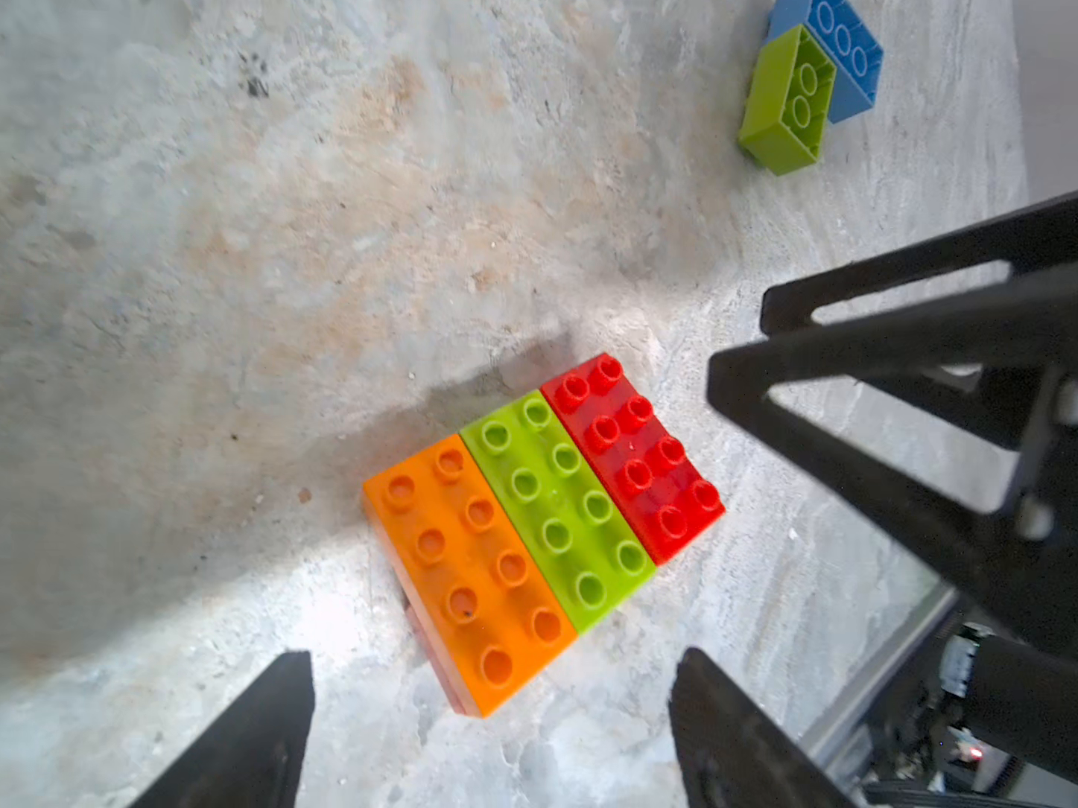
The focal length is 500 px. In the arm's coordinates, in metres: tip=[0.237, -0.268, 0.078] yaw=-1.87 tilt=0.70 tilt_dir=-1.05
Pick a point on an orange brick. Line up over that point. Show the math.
Orange brick: pixel (499, 629)
Going straight down, the gripper lands at: (422, 598)
Gap right in the picture ≈ 0.018 m
Gap up in the picture ≈ -0.009 m
Picture right, in the arm's axes = (cos(yaw), sin(yaw)) = (cos(-1.87), sin(-1.87)) = (-0.295, -0.956)
Picture up, in the arm's axes = (-sin(yaw), cos(yaw)) = (0.956, -0.295)
Move = gap right × picture right + gap up × picture up = 0.018 × (-0.295, -0.956) + (-0.009) × (0.956, -0.295) = (-0.014, -0.015) m
Goal = tip + move = (0.237, -0.268) + (-0.014, -0.015) = (0.223, -0.283) m
Length of the move = √((-0.014)² + (-0.015)²) = 0.021 m
Lined up before the move (within 0.02 m)? 0.021 ≥ 0.02, so no
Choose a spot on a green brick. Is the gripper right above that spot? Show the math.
Green brick: pixel (579, 539)
Going straight down, the gripper lands at: (422, 598)
Gap right in the picture ≈ 0.044 m
Gap up in the picture ≈ 0.009 m
Picture right, in the arm's axes = (cos(yaw), sin(yaw)) = (cos(-1.87), sin(-1.87)) = (-0.295, -0.956)
Picture up, in the arm's axes = (-sin(yaw), cos(yaw)) = (0.956, -0.295)
Move = gap right × picture right + gap up × picture up = 0.044 × (-0.295, -0.956) + 0.009 × (0.956, -0.295) = (-0.004, -0.045) m
Goal = tip + move = (0.237, -0.268) + (-0.004, -0.045) = (0.233, -0.313) m
Length of the move = √((-0.004)² + (-0.045)²) = 0.045 m
Lined up (within 0.02 m)? 0.045 ≥ 0.02, so no
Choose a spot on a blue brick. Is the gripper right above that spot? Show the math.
Blue brick: pixel (812, 2)
Going straight down, the gripper lands at: (422, 598)
Gap right in the picture ≈ 0.193 m
Gap up in the picture ≈ 0.215 m
Picture right, in the arm's axes = (cos(yaw), sin(yaw)) = (cos(-1.87), sin(-1.87)) = (-0.295, -0.956)
Picture up, in the arm's axes = (-sin(yaw), cos(yaw)) = (0.956, -0.295)
Move = gap right × picture right + gap up × picture up = 0.193 × (-0.295, -0.956) + 0.215 × (0.956, -0.295) = (0.149, -0.248) m
Goal = tip + move = (0.237, -0.268) + (0.149, -0.248) = (0.386, -0.516) m
Length of the move = √(0.149² + (-0.248)²) = 0.289 m
Lined up (within 0.02 m)? 0.289 ≥ 0.02, so no
